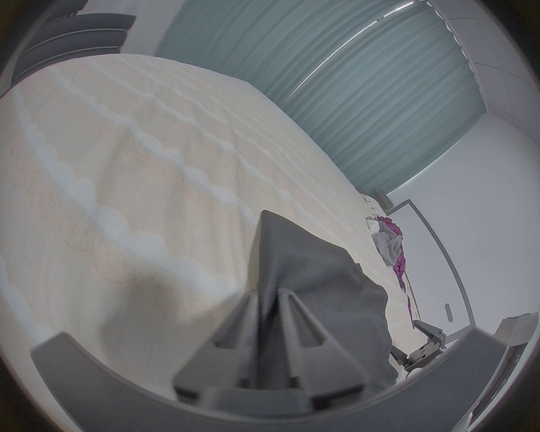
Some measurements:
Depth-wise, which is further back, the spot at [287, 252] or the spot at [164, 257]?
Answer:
spot at [287, 252]
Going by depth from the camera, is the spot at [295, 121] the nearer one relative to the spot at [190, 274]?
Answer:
No
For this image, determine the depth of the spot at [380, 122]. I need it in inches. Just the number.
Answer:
44.9
